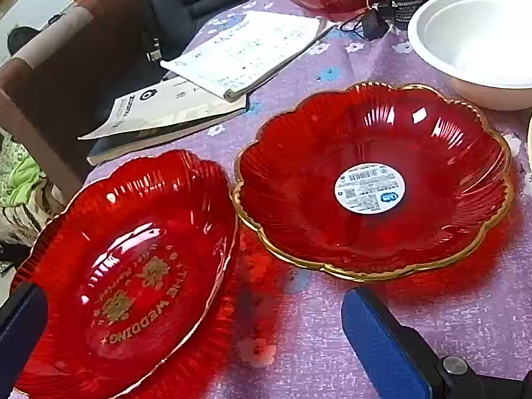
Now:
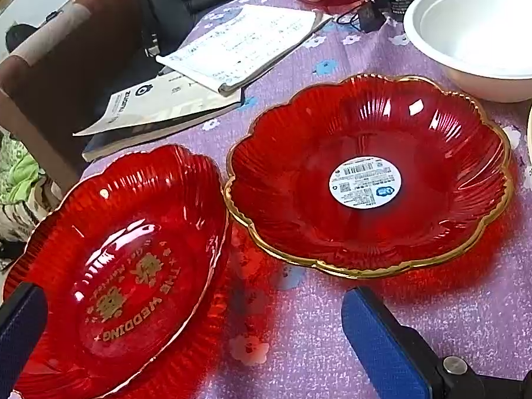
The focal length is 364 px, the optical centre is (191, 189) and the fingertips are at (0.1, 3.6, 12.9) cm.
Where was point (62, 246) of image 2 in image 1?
[67, 249]
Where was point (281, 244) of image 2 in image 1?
[290, 248]
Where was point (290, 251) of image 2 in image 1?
[298, 255]
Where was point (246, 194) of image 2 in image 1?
[254, 199]
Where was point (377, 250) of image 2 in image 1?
[382, 254]
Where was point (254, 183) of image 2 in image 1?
[262, 188]
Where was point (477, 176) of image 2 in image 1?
[478, 183]
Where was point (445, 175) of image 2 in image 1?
[447, 182]
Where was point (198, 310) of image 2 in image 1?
[208, 313]
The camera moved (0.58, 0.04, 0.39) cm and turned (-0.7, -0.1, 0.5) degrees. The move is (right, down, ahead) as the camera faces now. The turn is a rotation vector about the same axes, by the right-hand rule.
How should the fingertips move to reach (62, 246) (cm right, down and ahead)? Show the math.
In image 1: (67, 249)
Lens distortion: small
With the camera's turn undone = (67, 249) rotated by (0.7, 0.1, -0.5) degrees = (68, 245)
Parallax in x = 68 − 62 = 6 px, too small to triangulate
Estimated depth ≈ 29.2 cm
Right of the camera ≈ -11.0 cm
Down from the camera ≈ 4.8 cm
Offset = (right, down, depth) − fingertips = (-11.0, 4.8, 29.2) − (0.1, 3.6, 12.9) = (-11.1, 1.2, 16.3) cm
Is that point where the fingertips would close? no
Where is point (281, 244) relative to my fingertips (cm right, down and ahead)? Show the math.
In image 1: (290, 248)
Lens distortion: small
With the camera's turn undone = (290, 248) rotated by (0.7, 0.1, -0.5) degrees = (291, 243)
Parallax in x = 291 − 281 = 10 px
Pixels from centre = 291 − 191 = 100 px
Depth = (focal length × move right − pixels from centre × move ahead) ÷ parallax = (364 × 0.58 − 100 × 0.39) ÷ 10 = (211.12 − 39) ÷ 10 = 172.12 ÷ 10 = 17.2 cm
Right of the camera ≈ 4.4 cm
Down from the camera ≈ 2.7 cm
Offset = (right, down, depth) − fingertips = (4.4, 2.7, 17.2) − (0.1, 3.6, 12.9) = (4.3, -0.9, 4.3) cm
Is that point where the fingertips would close? no
